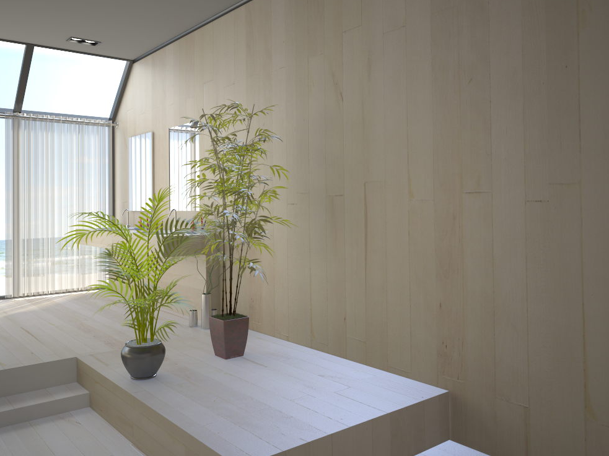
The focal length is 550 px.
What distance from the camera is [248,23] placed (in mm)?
4473

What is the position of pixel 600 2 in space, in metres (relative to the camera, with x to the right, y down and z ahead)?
(1.29, -0.98, 2.34)

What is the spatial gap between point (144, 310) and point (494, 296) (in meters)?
1.88

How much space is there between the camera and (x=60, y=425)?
3309 millimetres

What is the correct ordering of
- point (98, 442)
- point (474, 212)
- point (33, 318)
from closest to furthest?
point (474, 212)
point (98, 442)
point (33, 318)

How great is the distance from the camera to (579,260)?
248 centimetres

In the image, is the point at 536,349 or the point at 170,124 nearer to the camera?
the point at 536,349

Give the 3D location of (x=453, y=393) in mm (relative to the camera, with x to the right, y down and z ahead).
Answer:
(808, 897, 3042)

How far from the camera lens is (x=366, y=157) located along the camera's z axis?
3.48 meters

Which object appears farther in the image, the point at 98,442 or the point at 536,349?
the point at 98,442

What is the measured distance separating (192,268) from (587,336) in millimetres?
3447

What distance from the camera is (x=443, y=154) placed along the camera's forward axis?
3.02 metres

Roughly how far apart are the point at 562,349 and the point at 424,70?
163cm

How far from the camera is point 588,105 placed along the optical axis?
2.41m

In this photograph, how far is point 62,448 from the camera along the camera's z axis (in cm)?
301

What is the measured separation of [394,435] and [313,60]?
249cm

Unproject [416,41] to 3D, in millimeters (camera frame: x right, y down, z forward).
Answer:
(648, -1086, 3129)

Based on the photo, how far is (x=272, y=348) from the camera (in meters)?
4.00

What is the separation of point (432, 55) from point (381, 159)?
2.25 feet

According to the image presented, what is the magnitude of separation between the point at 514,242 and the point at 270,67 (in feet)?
7.93

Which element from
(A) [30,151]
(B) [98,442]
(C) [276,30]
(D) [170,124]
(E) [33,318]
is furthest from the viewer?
(A) [30,151]

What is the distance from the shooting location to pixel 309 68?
3.88 metres

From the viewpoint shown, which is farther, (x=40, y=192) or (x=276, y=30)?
(x=40, y=192)
